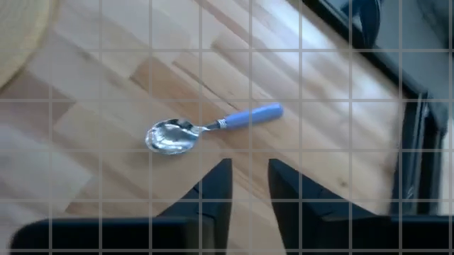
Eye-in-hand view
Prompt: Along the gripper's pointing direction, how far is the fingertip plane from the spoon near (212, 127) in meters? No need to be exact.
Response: Around 0.14 m

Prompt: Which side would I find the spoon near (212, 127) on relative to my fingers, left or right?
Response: Left

